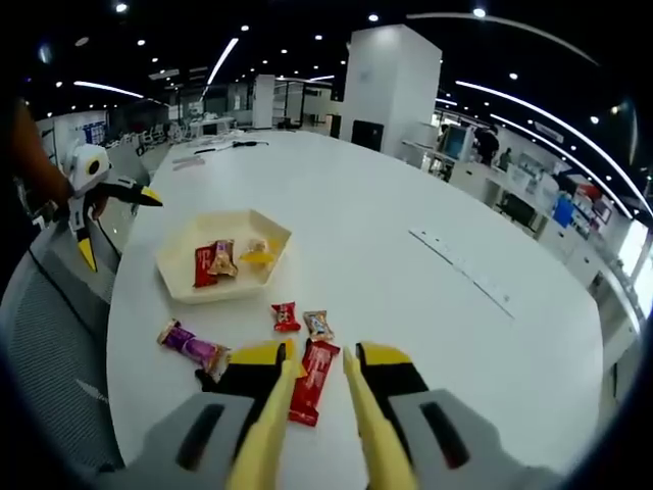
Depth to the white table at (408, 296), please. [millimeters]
Approx. 291 mm
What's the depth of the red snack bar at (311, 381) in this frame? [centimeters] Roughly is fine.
Approx. 17 cm
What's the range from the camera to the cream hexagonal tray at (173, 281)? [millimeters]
Approx. 255 mm
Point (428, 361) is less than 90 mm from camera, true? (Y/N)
N
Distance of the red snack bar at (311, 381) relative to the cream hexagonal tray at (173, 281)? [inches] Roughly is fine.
Approx. 9 in
